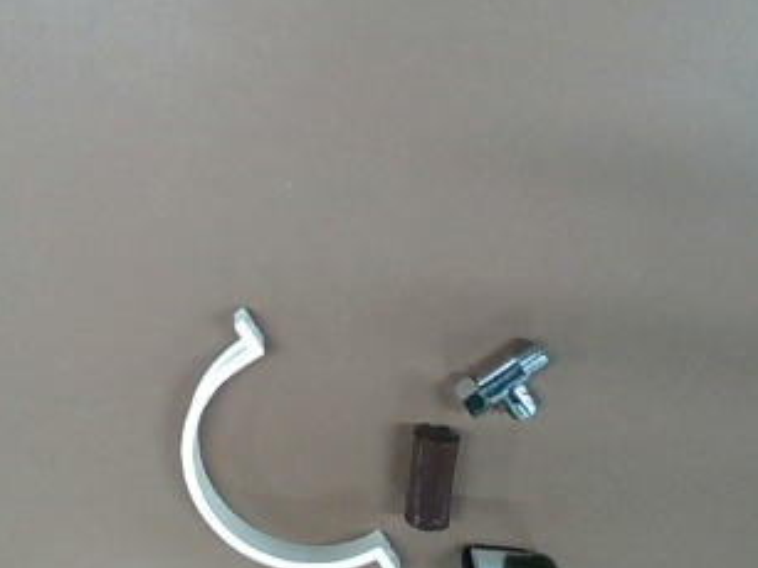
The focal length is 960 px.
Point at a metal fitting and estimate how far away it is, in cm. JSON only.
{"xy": [504, 386], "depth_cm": 58.7}
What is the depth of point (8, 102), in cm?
58.2
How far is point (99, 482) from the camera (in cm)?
63.2
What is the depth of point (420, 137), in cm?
57.5
